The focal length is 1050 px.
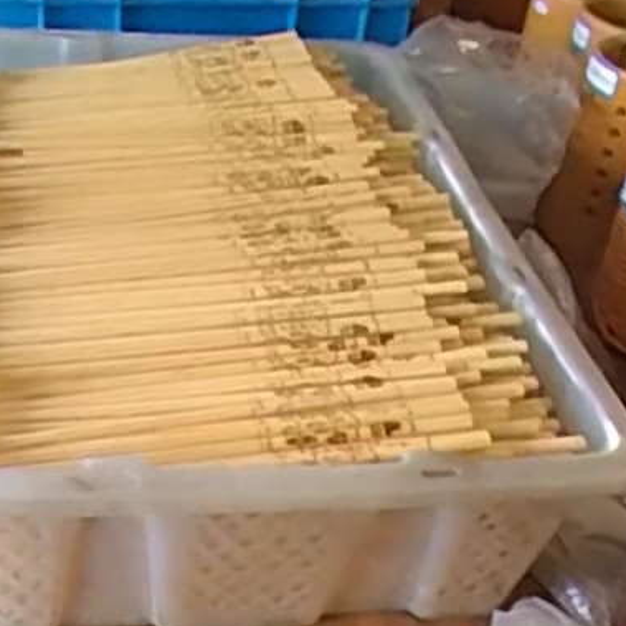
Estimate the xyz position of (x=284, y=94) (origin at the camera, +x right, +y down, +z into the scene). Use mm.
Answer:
(-20, -151, 732)

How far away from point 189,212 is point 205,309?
0.330 ft

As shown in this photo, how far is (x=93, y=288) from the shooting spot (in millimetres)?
552

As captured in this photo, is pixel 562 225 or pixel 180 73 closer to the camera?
pixel 180 73

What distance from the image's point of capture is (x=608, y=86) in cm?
83.1

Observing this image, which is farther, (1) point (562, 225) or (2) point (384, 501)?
(1) point (562, 225)

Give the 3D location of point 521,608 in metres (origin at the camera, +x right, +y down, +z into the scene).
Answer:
(0.103, 0.148, 0.532)

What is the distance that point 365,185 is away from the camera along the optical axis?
25.83 inches

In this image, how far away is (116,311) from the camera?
1.766 ft

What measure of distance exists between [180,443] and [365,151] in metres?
0.278

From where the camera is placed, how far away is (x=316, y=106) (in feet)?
2.348

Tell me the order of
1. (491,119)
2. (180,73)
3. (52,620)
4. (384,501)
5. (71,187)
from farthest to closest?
(491,119)
(180,73)
(71,187)
(52,620)
(384,501)

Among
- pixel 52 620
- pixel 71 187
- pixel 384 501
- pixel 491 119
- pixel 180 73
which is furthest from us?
pixel 491 119

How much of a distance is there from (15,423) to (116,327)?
0.242ft

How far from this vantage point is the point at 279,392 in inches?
19.89

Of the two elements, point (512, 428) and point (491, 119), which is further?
point (491, 119)

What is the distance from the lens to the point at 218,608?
1.757ft

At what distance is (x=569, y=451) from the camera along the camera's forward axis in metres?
0.497

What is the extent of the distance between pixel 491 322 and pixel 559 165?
0.316 m

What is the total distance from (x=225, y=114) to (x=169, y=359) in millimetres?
248

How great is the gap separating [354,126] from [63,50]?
26.4 centimetres

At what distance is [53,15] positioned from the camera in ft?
3.004

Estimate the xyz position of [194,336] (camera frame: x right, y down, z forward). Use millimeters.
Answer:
(-60, 12, 528)
